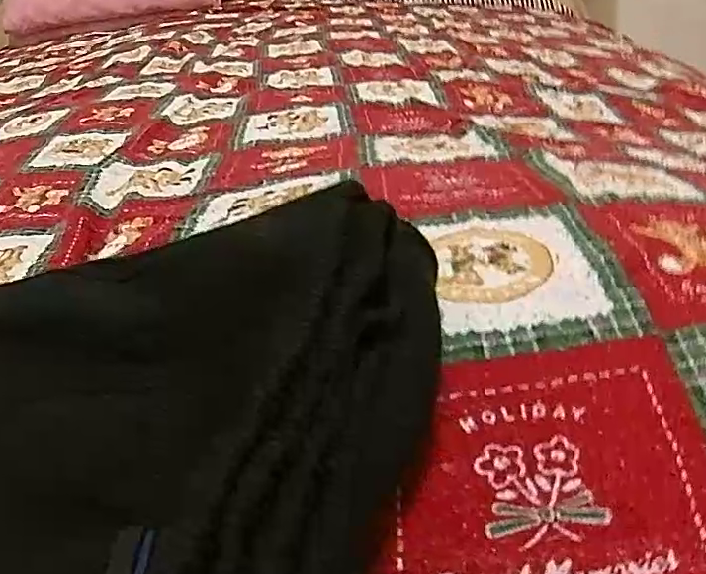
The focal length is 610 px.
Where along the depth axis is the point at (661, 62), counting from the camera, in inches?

~34.9 in.

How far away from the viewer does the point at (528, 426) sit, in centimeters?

~14.9 cm.

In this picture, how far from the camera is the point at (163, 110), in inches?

~21.6 in.

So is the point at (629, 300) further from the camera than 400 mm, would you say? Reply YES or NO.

NO.

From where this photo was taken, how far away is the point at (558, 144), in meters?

~0.404 m.

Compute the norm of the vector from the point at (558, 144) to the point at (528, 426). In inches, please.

~12.1 in.

